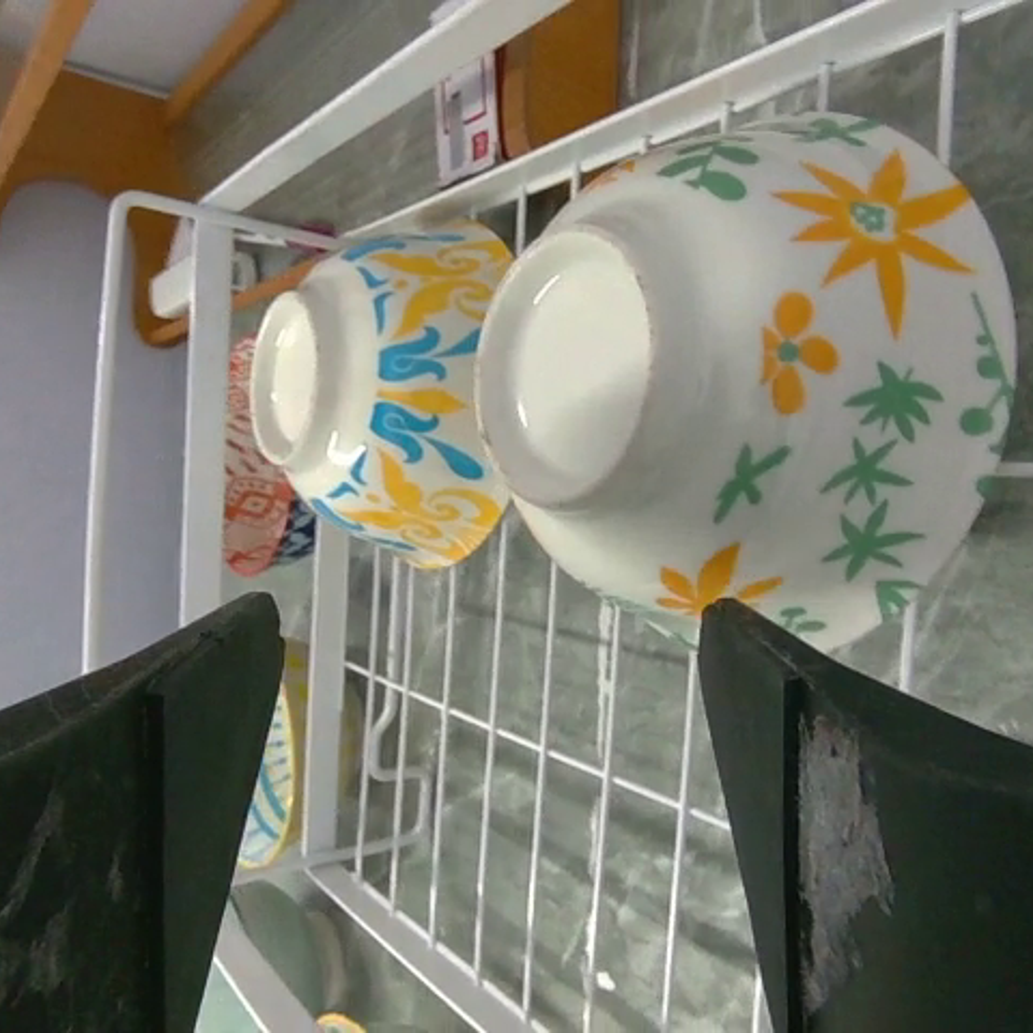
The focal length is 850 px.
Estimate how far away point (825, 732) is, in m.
0.09
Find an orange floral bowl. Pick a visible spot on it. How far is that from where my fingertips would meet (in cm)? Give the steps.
Where the fingertips would meet: pixel (504, 606), depth ≈ 14.9 cm
Orange floral bowl: pixel (747, 360), depth ≈ 13.7 cm
Forward = object depth - fingertip depth = 13.7 - 14.9 = -1.2 cm
Right of the fingertips ≈ 4.0 cm
Down from the fingertips ≈ -4.1 cm
Straight-line distance = sqrt(forward^2 + right^2 + down^2) = sqrt((-1.2)^2 + 4.0^2 + (-4.1)^2) = 5.9 cm
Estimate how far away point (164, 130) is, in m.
0.64
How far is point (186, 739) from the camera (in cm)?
10.3
